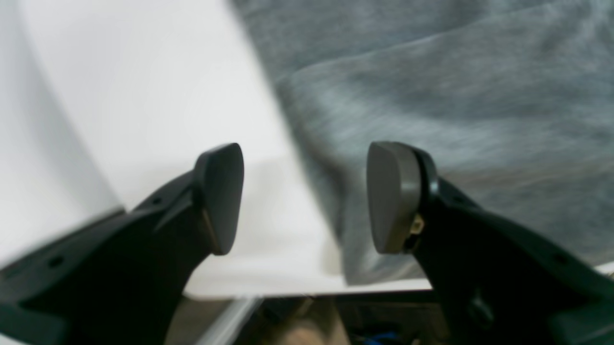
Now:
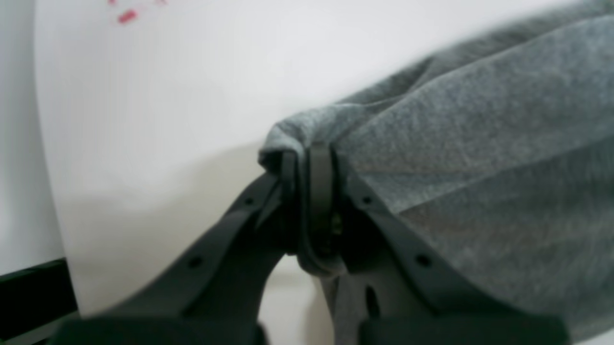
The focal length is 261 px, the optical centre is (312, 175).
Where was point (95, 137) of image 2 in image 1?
[109, 82]
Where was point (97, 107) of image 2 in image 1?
[101, 50]
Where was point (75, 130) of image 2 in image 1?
[89, 78]
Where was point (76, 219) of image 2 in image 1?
[117, 162]
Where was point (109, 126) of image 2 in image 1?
[118, 67]
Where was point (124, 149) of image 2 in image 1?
[139, 88]
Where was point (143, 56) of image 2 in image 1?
out of view
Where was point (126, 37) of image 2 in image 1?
out of view
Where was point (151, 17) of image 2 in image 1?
out of view
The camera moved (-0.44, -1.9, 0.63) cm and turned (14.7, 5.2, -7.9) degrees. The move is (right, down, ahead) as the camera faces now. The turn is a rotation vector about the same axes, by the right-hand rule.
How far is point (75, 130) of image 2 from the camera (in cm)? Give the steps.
In image 1: (89, 78)
Lens distortion: small
Corrected for the turn = (89, 78) rotated by (-14.7, -5.2, 7.9) degrees = (76, 113)
Shift in y = 113 - 130 = -17 px
Pixels from centre = 113 - 175 = -62 px
Depth = (focal length * move down - pixels from centre * move ahead) / shift = (261 * (-1.9) - (-62) * 0.63) / (-17) = (-495.9 - (-39.06)) / (-17) = -456.84 / (-17) = 26.9 cm
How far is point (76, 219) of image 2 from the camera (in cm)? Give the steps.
In image 1: (117, 162)
Lens distortion: small
Corrected for the turn = (117, 162) rotated by (-14.7, -5.2, 7.9) degrees = (75, 200)
Shift in y = 200 - 219 = -19 px
Pixels from centre = 200 - 175 = 25 px
Depth = (focal length * move down - pixels from centre * move ahead) / shift = (261 * (-1.9) - 25 * 0.63) / (-19) = (-495.9 - 15.75) / (-19) = -511.65 / (-19) = 26.9 cm
